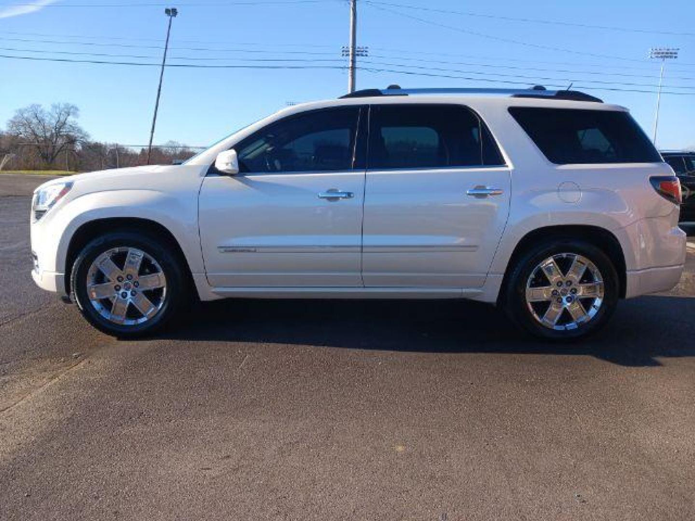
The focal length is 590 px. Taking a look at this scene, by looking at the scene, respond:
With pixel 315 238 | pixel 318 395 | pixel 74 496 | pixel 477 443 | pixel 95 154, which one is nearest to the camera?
pixel 74 496

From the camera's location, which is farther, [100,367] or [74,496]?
[100,367]

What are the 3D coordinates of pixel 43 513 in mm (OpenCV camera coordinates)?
(-1311, 1089, 2541)

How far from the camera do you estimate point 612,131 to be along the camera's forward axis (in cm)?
475

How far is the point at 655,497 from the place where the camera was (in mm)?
2688

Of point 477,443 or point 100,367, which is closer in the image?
point 477,443

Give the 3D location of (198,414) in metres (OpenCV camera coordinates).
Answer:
(-0.88, 0.90, 3.47)

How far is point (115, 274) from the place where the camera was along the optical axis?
15.5ft

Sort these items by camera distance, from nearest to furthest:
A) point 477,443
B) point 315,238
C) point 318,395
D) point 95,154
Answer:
1. point 477,443
2. point 318,395
3. point 315,238
4. point 95,154

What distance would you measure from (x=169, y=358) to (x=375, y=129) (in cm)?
238

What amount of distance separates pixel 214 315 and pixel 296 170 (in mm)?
1679

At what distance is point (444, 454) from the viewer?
3.04 m

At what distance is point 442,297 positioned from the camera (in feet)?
15.7

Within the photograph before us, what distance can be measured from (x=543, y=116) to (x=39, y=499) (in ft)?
14.1

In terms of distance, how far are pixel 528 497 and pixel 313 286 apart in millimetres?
2479

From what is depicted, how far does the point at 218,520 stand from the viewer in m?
2.50

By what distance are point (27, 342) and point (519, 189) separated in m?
4.06

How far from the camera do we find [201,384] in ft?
12.8

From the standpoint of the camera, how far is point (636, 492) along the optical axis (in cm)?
272

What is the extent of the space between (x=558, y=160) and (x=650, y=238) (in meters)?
0.94

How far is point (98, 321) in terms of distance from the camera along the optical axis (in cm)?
471

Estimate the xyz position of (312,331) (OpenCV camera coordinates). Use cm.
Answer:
(-30, 60, 503)

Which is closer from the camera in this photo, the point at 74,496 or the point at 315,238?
the point at 74,496
